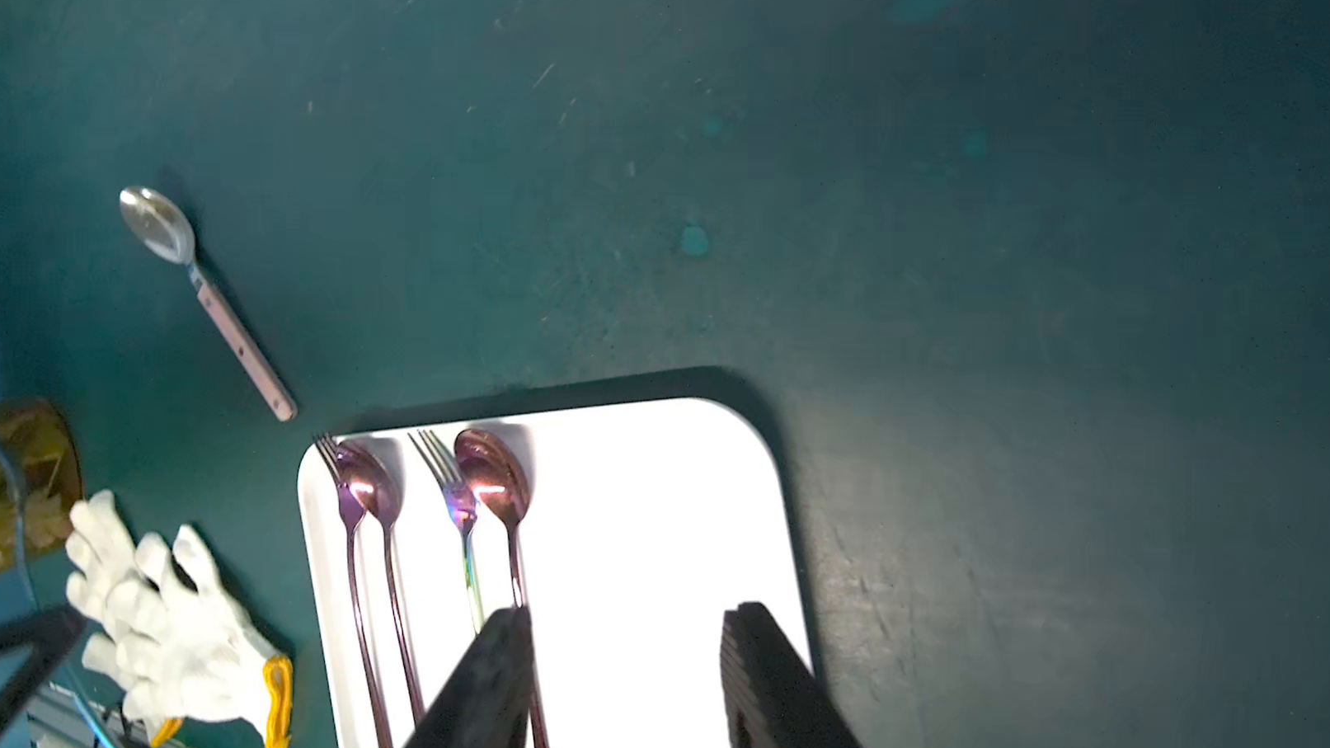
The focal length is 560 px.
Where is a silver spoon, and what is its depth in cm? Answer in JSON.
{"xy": [151, 214], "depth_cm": 40.3}
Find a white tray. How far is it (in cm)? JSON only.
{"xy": [646, 561], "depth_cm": 26.5}
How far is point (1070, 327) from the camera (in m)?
0.19
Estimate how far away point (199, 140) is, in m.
0.41
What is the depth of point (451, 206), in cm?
30.7
